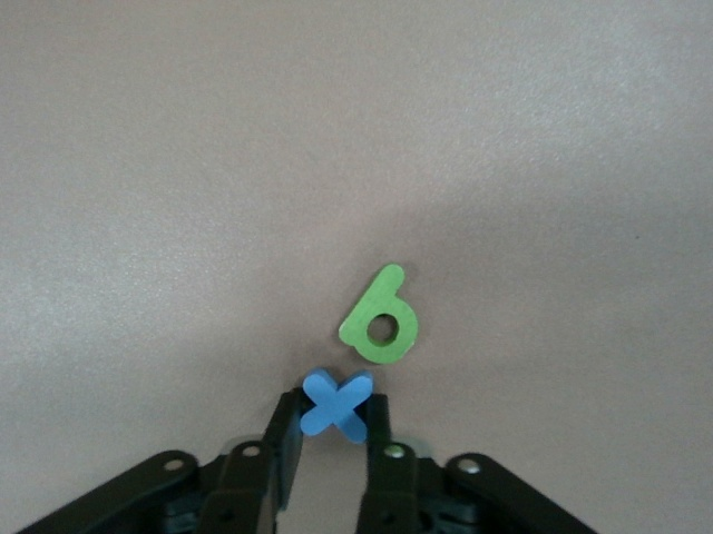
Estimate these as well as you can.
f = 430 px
Q: need distance pixel <18, 285> to the green looped letter at <382, 317>
Round it.
A: 13 cm
Q: How far from pixel <420, 224> is pixel <523, 247>? Round it.
A: 4 cm
Q: How far would I have to move to get from pixel <692, 474> to pixel <217, 478> in a straight line? Round it.
A: 16 cm
Q: Determine the distance from pixel <437, 417> to pixel <555, 256>. Round it.
A: 7 cm
